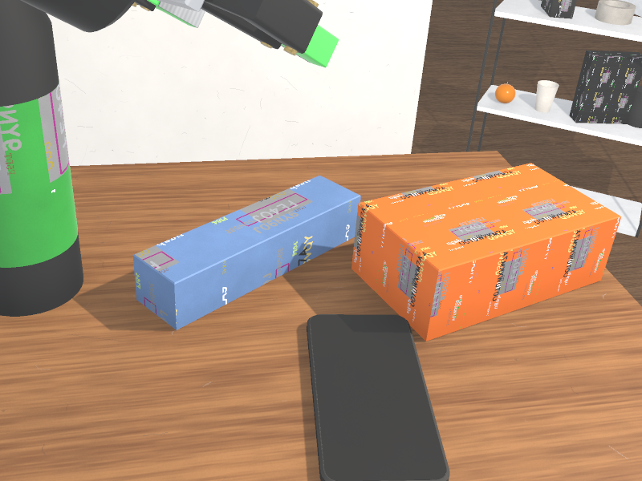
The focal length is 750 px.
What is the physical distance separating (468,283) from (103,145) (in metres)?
0.628

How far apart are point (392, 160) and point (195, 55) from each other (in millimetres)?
335

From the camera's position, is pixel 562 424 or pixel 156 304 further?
pixel 156 304

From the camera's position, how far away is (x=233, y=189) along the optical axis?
0.676m

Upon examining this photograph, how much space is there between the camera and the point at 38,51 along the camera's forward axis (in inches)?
17.04

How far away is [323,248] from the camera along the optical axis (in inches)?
23.35

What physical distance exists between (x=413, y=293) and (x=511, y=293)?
0.076 m

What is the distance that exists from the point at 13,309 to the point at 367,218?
0.251m

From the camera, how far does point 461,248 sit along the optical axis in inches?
19.82

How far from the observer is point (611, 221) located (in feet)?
1.818

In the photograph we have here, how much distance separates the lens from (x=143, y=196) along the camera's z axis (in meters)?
0.654

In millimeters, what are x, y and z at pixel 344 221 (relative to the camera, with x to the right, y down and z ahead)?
(19, -15, 599)

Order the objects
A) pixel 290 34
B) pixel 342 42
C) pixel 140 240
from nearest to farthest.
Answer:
pixel 290 34 → pixel 140 240 → pixel 342 42

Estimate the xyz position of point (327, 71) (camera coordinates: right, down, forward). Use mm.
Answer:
(9, -222, 989)

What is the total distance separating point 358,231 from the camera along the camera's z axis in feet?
1.830

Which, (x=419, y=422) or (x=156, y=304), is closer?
(x=419, y=422)

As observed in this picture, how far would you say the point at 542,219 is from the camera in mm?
545

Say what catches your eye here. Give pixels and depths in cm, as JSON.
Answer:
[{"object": "phone", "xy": [371, 401], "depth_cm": 44.8}, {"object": "box", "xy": [481, 247], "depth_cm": 50.7}]
